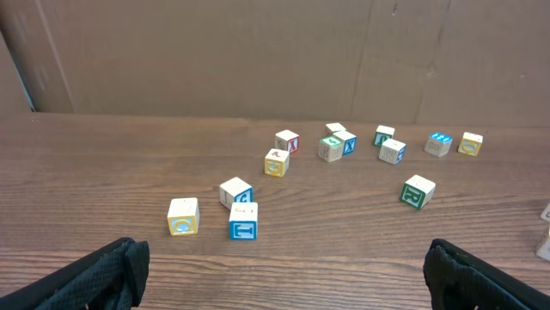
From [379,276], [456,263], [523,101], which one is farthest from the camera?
[523,101]

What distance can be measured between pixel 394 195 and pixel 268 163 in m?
0.186

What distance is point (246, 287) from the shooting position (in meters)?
0.266

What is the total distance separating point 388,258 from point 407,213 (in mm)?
88

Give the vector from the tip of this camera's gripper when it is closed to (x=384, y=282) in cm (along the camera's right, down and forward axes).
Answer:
(10.8, 9.2, 18.0)

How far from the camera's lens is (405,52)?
21.68 inches

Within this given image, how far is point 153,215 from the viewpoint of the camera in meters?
0.345

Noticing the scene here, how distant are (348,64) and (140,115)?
1.584 ft

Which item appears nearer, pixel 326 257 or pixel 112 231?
pixel 326 257

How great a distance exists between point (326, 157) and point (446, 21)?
35.1cm

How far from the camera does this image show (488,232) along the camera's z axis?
1.113 feet

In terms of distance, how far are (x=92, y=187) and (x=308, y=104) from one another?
0.429m

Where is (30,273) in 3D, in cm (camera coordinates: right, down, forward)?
(-24.1, 11.5, 27.1)

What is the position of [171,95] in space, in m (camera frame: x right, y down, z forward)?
(-0.235, -0.135, 0.622)

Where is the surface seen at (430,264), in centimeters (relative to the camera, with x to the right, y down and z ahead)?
(5.1, 3.6, 9.2)

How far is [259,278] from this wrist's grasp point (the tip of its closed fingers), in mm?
201

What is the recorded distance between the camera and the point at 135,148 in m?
0.490

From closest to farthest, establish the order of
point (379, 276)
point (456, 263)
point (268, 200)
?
1. point (456, 263)
2. point (379, 276)
3. point (268, 200)

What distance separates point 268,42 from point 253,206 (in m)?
0.364

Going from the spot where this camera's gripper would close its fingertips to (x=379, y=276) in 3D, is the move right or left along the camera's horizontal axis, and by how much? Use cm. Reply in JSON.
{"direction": "right", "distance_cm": 10.5}

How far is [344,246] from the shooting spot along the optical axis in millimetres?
314

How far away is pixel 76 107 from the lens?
665mm

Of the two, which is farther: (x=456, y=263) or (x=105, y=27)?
(x=105, y=27)

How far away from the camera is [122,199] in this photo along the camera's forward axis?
37.1 centimetres

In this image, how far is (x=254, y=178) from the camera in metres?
0.423

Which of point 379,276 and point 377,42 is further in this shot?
point 377,42

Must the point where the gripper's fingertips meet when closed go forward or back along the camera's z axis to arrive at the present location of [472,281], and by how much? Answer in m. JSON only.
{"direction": "back", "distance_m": 0.023}
